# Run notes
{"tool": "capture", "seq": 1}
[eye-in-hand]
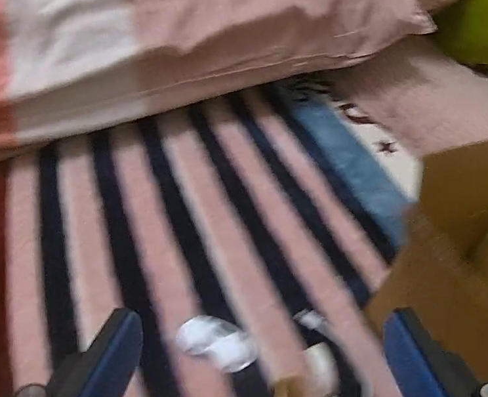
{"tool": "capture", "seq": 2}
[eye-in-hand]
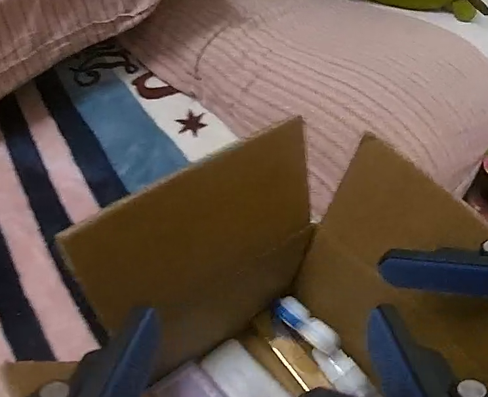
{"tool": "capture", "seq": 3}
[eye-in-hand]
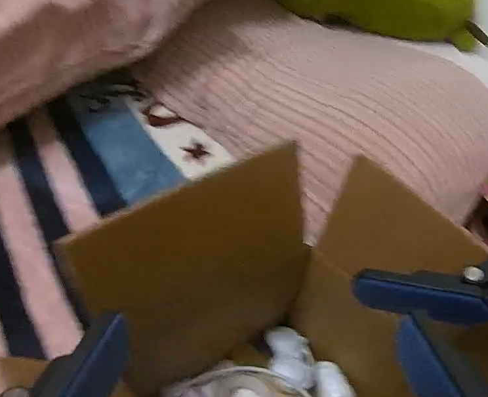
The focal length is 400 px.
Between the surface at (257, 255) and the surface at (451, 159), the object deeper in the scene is the surface at (451, 159).
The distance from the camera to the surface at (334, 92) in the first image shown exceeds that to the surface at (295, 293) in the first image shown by 11.1 in.
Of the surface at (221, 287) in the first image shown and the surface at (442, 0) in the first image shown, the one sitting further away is the surface at (442, 0) in the first image shown.
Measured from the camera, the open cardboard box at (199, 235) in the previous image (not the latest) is 7.2 in away.
